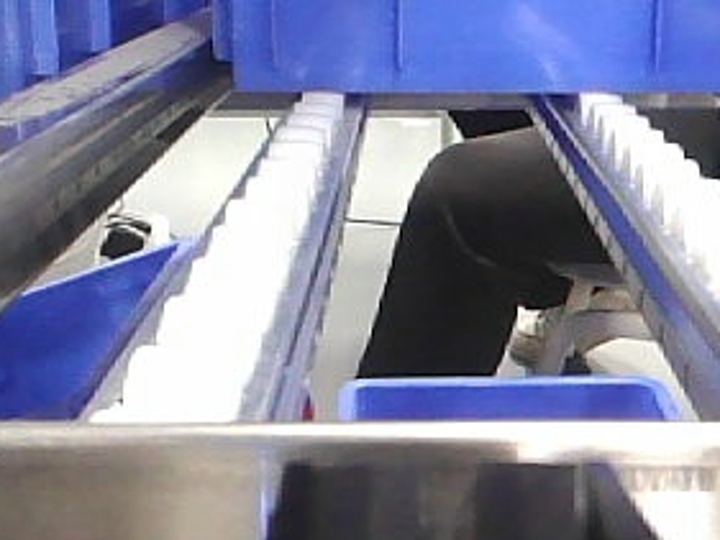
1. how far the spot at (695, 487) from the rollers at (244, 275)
205 millimeters
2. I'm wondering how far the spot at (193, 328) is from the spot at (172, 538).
136 millimeters
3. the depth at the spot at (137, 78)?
630 millimeters
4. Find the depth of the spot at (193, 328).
317 millimeters
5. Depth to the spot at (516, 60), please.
687 millimeters
